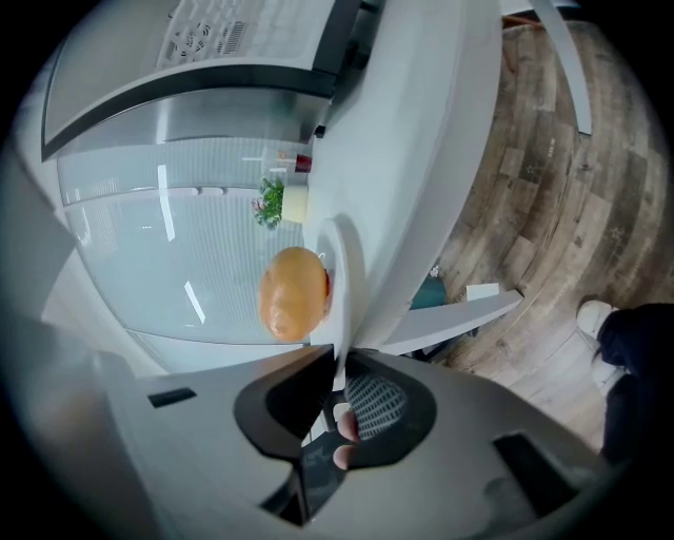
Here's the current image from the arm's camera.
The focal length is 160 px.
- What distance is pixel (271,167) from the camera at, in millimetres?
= 418
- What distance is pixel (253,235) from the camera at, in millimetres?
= 621
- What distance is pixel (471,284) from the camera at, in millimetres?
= 620
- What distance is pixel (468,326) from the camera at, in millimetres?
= 245
